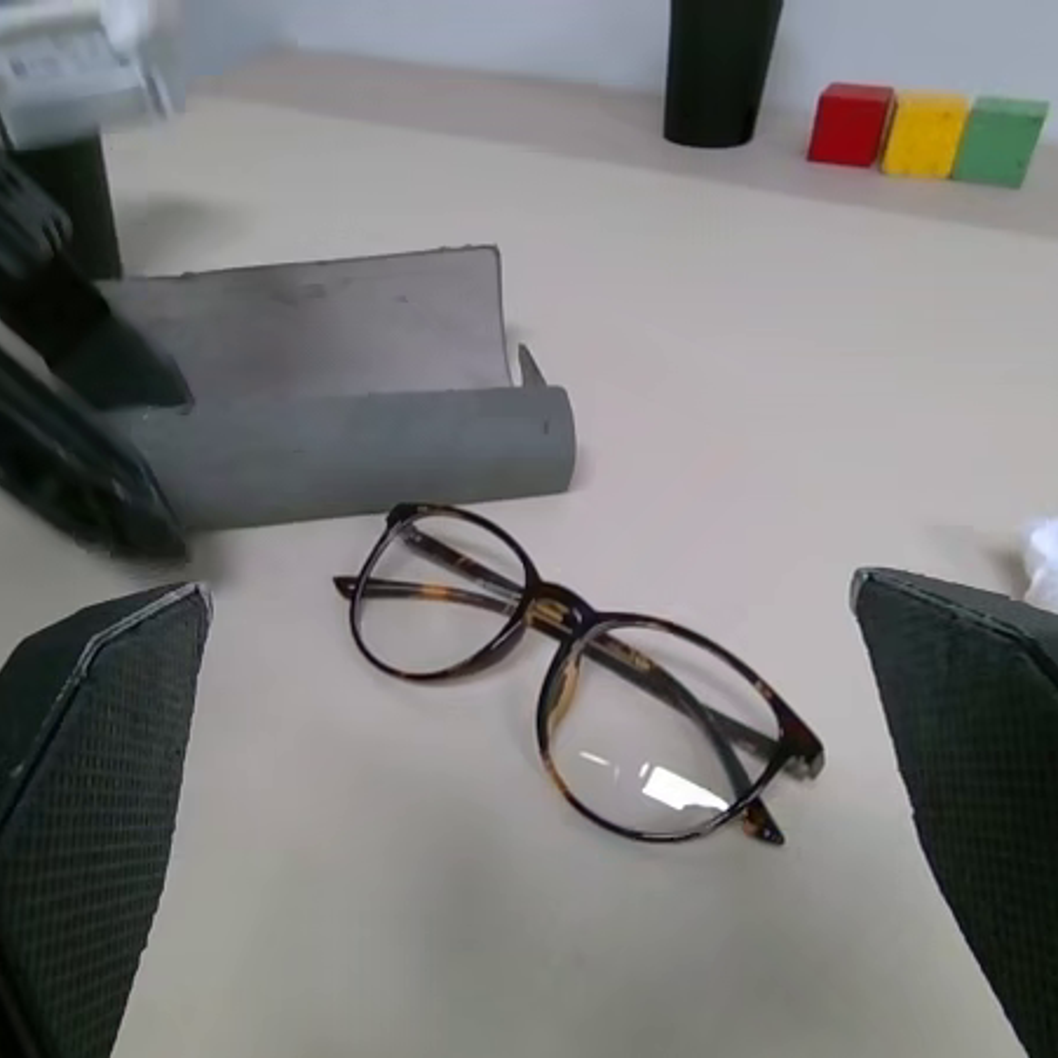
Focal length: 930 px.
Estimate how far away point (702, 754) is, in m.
0.211
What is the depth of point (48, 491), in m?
0.233
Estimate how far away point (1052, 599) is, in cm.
22.9
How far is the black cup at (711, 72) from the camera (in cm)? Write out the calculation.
Actual size ≈ 6.1 cm
Endpoints: (670, 70), (766, 75)
Size in the image = √((766 − 670)² + (75 − 70)²) = 96 px
Depth = focal length × actual size ÷ size in the image = 930 × 6.1 ÷ 96 = 59.1 cm
